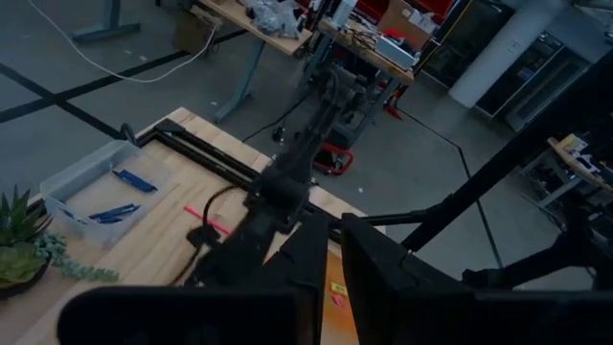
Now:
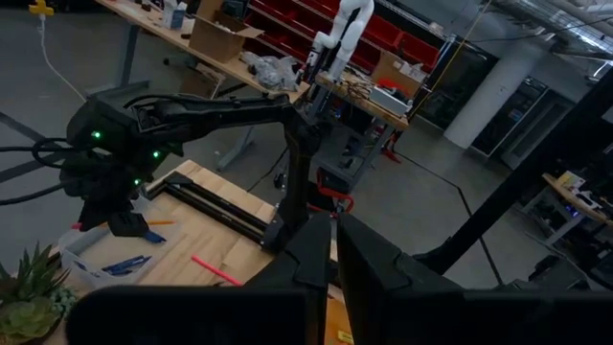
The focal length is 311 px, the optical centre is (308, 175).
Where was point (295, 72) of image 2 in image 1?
[297, 17]
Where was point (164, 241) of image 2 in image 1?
[155, 190]
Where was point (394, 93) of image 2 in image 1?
[401, 44]
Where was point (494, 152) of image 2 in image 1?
[499, 113]
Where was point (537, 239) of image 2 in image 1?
[532, 200]
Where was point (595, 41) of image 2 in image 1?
out of view
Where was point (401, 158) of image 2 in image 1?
[404, 115]
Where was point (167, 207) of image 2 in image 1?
[158, 155]
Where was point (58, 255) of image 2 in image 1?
[41, 202]
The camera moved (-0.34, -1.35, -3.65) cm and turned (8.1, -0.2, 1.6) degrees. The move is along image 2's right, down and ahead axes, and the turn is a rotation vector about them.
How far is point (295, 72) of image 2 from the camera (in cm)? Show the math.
Same point in image 1: (297, 17)
Lens distortion: small
Corrected for the turn = (297, 17) rotated by (-8.1, 0.2, -1.6) degrees = (295, 69)
Shift in y = 69 - 72 = -3 px, too small to triangulate
Depth ~ 237.5 cm
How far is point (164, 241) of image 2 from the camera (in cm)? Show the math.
Same point in image 1: (155, 190)
Lens distortion: small
Corrected for the turn = (155, 190) rotated by (-8.1, 0.2, -1.6) degrees = (155, 239)
Shift in x = 155 - 164 = -9 px, too small to triangulate
Depth ~ 72.5 cm
